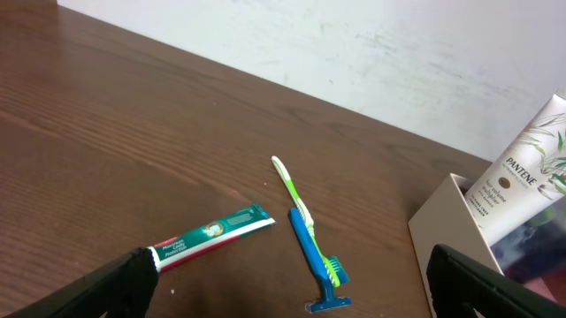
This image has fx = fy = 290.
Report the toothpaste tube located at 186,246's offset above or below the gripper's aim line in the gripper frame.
For the arm to point straight at the toothpaste tube located at 186,246, its up/down shift in the tool frame is 9.7 centimetres down.
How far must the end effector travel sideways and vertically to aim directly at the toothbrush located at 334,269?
Needs 4.7 centimetres right and 14.3 centimetres down to point at the toothbrush located at 334,269.
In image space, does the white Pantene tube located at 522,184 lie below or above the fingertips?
In the picture, the white Pantene tube located at 522,184 is above the fingertips.
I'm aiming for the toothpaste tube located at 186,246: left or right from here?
I'd say left.
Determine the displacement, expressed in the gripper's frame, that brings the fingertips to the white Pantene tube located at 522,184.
In the end effector's own frame, reaching the white Pantene tube located at 522,184 takes a move of 20.8 centimetres right, 5.6 centimetres down and 14.4 centimetres forward.
